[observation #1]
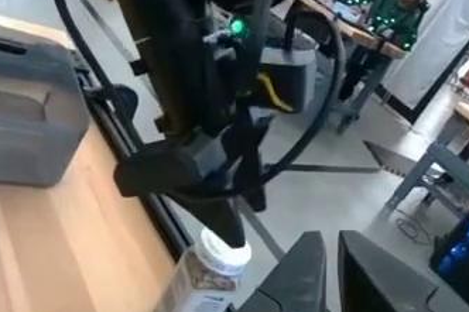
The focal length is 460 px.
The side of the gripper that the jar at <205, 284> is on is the left.
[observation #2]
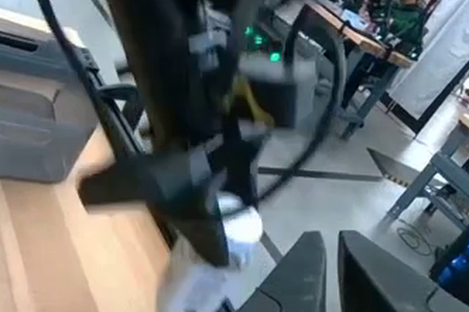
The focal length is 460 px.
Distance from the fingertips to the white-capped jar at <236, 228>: 0.222 m.
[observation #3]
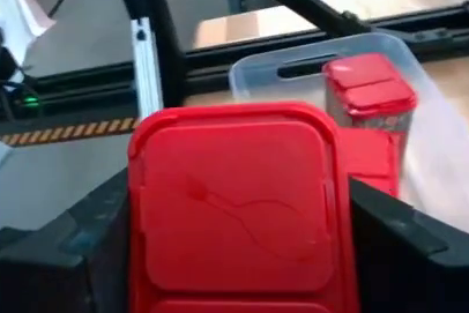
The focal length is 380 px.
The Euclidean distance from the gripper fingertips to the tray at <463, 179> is 0.274 m.
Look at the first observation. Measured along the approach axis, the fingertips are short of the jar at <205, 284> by 0.218 m.
